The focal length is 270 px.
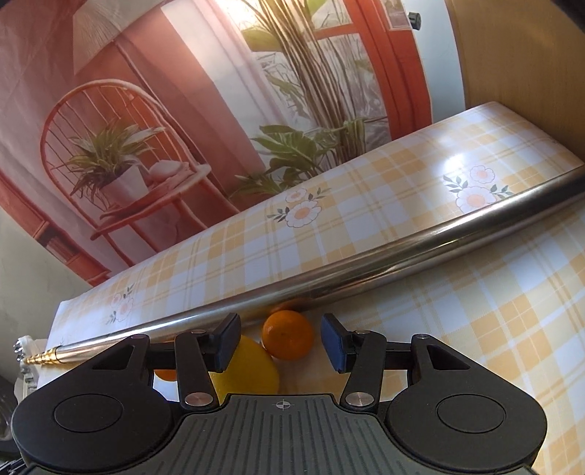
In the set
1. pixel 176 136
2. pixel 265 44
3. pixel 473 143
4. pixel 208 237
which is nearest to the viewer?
pixel 473 143

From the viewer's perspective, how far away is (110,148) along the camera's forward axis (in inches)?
19.45

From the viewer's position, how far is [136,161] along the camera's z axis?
535 millimetres

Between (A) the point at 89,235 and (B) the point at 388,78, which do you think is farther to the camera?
(A) the point at 89,235

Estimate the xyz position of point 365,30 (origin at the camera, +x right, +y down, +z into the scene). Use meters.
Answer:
(0.146, -0.392, 0.336)

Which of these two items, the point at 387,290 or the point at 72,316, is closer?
the point at 387,290

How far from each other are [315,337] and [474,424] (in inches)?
5.89

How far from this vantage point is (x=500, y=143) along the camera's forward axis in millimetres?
206

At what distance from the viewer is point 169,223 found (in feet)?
2.23

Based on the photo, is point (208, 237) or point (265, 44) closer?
point (208, 237)

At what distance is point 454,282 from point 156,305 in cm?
30.2

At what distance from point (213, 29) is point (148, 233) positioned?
0.56 metres

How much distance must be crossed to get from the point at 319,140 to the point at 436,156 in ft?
1.04

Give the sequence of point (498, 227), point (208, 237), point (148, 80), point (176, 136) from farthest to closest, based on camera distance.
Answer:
1. point (176, 136)
2. point (148, 80)
3. point (208, 237)
4. point (498, 227)

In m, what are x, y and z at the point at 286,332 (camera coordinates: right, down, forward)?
(0.004, 0.049, 0.169)

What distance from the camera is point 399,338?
0.523 ft

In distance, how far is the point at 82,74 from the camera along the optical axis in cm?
34.5

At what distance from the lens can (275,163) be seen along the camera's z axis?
1.879ft

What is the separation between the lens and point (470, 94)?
0.28m

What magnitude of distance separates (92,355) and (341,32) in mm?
619

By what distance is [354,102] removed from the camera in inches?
17.63

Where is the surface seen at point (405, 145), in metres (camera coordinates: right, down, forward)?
(0.144, -0.127, 0.273)

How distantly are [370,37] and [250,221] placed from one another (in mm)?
396
